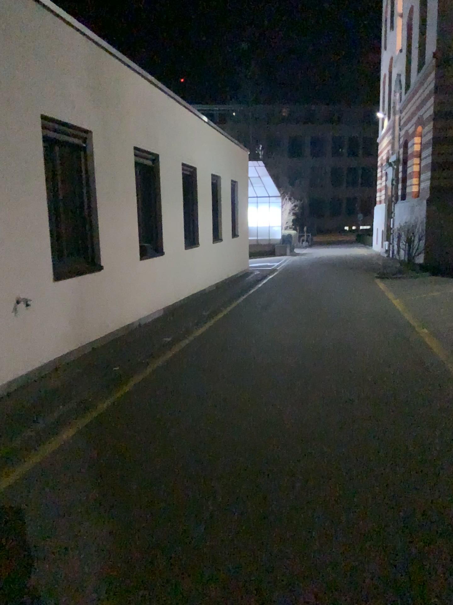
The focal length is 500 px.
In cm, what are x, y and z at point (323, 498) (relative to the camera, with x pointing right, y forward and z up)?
(56, 288, -116)

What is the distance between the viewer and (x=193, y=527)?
104 inches

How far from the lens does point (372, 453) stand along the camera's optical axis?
343 cm

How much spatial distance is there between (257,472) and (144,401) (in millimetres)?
1765

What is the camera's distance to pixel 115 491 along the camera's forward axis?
306 cm

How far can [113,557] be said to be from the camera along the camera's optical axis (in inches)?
95.1

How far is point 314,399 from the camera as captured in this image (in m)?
4.55

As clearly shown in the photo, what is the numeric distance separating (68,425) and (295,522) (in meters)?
2.25

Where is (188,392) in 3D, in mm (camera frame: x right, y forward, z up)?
(-359, 4895, -939)

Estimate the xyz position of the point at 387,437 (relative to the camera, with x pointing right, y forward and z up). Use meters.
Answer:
(1.19, 3.70, -1.04)

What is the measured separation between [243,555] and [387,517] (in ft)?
2.72

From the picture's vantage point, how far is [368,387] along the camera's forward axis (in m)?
4.78

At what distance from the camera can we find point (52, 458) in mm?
3553

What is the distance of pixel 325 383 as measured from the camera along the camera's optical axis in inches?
197

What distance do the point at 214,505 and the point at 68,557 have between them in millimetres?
820

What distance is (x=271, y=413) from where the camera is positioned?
168 inches
